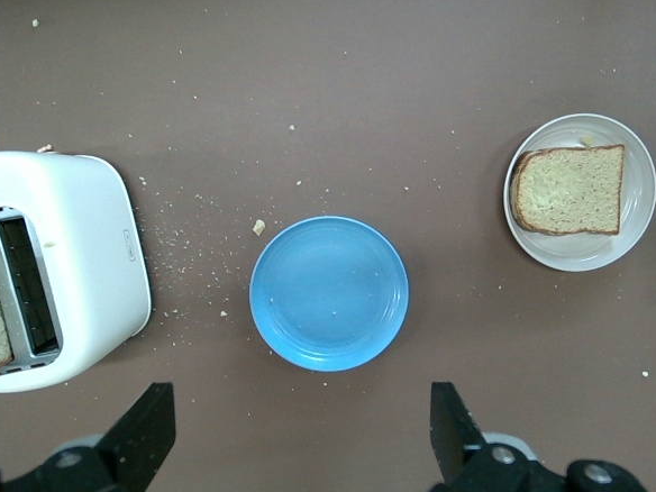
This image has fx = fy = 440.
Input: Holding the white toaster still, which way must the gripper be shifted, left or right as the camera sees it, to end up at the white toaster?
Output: Left
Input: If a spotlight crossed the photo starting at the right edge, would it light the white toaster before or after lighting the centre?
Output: After
